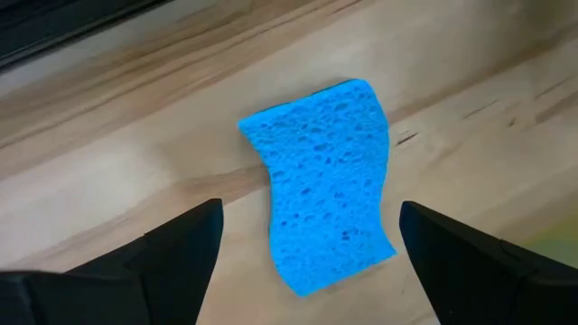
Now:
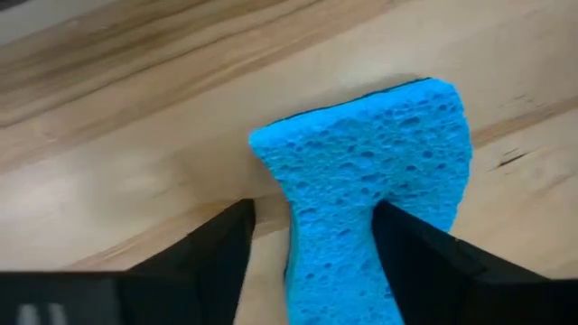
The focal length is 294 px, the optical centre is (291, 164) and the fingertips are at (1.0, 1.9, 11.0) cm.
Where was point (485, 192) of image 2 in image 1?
[392, 162]
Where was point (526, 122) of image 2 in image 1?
[410, 110]
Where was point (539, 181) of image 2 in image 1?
[432, 153]
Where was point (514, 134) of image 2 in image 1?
[403, 120]
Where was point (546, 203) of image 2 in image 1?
[439, 170]
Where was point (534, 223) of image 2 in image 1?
[433, 183]
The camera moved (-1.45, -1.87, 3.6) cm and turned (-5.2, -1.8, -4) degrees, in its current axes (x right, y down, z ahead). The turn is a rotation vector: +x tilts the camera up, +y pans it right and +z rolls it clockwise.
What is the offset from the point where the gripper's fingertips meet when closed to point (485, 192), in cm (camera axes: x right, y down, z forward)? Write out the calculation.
Same point in image 1: (392, 162)
Lens distortion: small
Corrected for the turn = (392, 162) rotated by (5.2, 1.8, 4) degrees = (404, 143)
Parallax in x = 404 - 485 = -81 px
Pixels from centre = 404 - 291 = 113 px
Depth = (focal length × move right - pixels from centre × move ahead) / parallax = (294 × (-1.45) - 113 × 3.6) / (-81) = (-426.3 - 406.8) / (-81) = -833.1 / (-81) = 10.3 cm
Right of the camera = (x - centre x) × depth / focal length = (485 - 291) × 10.3 / 294 = 6.8 cm
Down from the camera = (y - centre y) × depth / focal length = (192 - 164) × 10.3 / 294 = 1.0 cm
Offset = (right, down, depth) - fingertips = (6.8, 1.0, 10.3) - (1.0, 1.9, 11.0) = (5.8, -0.9, -0.7) cm
Between the fingers? no
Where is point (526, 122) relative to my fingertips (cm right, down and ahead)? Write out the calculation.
Same point in image 1: (410, 110)
Lens distortion: small
Corrected for the turn = (410, 110) rotated by (5.2, 1.8, 4) degrees = (428, 90)
Parallax in x = 428 - 526 = -98 px
Pixels from centre = 428 - 291 = 137 px
Depth = (focal length × move right - pixels from centre × move ahead) / parallax = (294 × (-1.45) - 137 × 3.6) / (-98) = (-426.3 - 493.2) / (-98) = -919.5 / (-98) = 9.4 cm
Right of the camera = (x - centre x) × depth / focal length = (526 - 291) × 9.4 / 294 = 7.5 cm
Down from the camera = (y - centre y) × depth / focal length = (122 - 164) × 9.4 / 294 = -1.3 cm
Offset = (right, down, depth) - fingertips = (7.5, -1.3, 9.4) - (1.0, 1.9, 11.0) = (6.5, -3.2, -1.6) cm
Between the fingers? no
